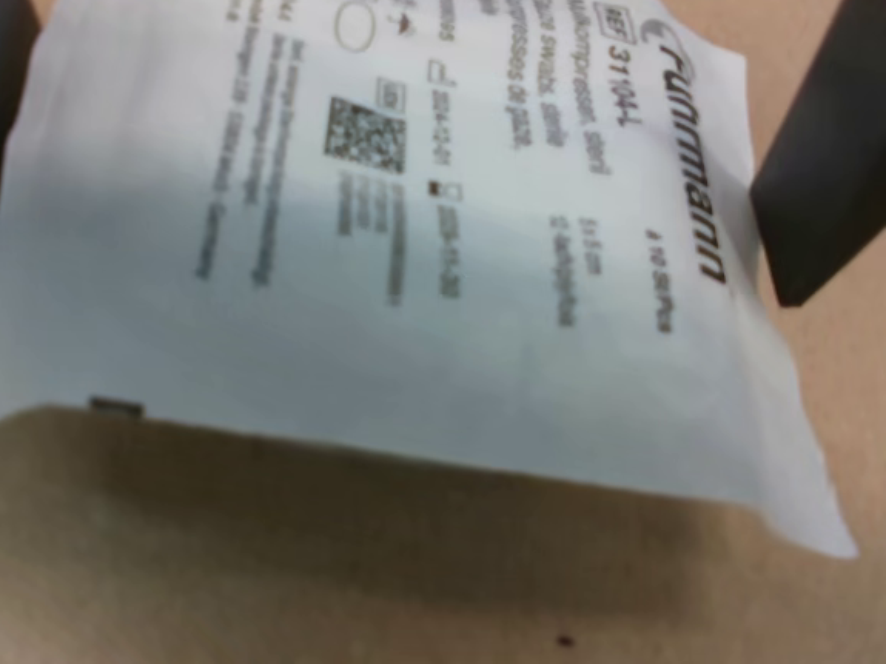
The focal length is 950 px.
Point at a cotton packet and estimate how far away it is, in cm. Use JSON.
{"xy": [409, 219], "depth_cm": 8.8}
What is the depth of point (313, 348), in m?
0.081
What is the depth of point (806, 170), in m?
0.096
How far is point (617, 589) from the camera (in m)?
0.105
